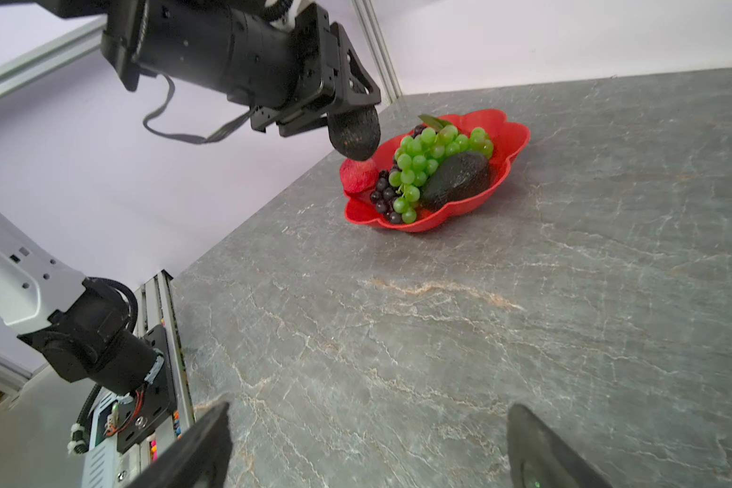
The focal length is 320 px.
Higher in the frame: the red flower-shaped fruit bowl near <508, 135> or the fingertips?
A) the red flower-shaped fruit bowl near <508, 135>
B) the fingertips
A)
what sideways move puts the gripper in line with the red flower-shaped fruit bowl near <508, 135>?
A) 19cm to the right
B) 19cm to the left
A)
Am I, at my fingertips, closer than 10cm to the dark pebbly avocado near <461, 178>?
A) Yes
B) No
B)
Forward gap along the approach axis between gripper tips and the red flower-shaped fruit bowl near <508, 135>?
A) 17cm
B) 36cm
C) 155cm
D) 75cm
B)
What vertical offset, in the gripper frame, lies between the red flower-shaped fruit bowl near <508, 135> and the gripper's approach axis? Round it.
2cm up
